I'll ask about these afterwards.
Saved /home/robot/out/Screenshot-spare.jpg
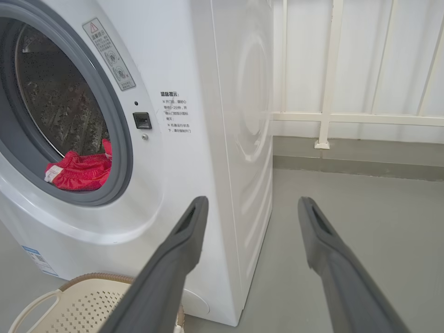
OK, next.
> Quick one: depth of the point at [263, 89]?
46.7 cm.
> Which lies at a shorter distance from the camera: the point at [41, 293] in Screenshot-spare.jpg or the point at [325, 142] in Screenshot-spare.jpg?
The point at [41, 293] in Screenshot-spare.jpg.
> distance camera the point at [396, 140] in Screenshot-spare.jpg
94.7 cm.
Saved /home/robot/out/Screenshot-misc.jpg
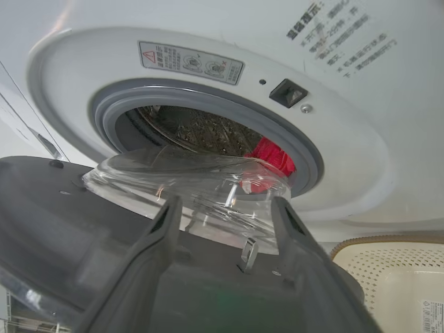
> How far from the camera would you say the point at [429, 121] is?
14.5 cm.
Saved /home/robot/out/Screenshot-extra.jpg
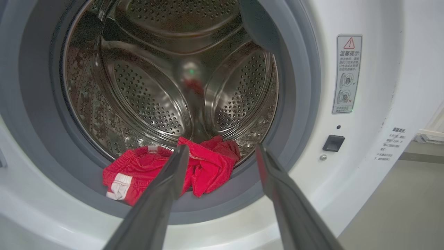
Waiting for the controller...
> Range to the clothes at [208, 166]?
27.6 cm.
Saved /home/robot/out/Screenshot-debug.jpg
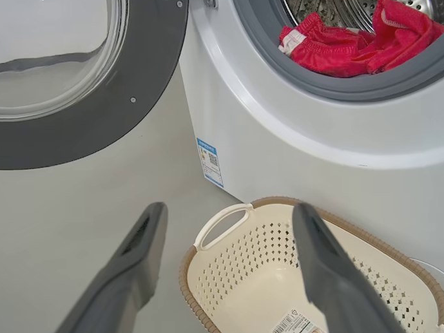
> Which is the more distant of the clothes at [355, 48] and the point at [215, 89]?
The point at [215, 89].
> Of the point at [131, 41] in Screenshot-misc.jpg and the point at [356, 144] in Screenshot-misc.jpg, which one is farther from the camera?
The point at [356, 144] in Screenshot-misc.jpg.
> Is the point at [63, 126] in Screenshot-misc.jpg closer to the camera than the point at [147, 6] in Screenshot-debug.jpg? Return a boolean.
True
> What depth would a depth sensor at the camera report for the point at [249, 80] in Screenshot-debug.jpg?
46.4 cm.
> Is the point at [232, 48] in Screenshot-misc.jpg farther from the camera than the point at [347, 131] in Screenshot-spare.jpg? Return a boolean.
False
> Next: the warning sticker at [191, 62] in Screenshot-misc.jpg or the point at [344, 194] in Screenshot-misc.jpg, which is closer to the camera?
The warning sticker at [191, 62] in Screenshot-misc.jpg.
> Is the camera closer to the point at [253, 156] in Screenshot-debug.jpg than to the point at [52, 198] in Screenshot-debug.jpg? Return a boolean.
True
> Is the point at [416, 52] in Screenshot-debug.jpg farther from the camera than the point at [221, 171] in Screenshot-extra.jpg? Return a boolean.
True
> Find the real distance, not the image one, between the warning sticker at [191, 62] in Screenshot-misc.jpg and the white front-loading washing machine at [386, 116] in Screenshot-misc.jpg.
14.1 cm.
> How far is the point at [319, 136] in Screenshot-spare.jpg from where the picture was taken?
96.0 cm.
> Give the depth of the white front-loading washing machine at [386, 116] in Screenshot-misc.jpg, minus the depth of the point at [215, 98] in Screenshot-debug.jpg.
-37.4 cm.
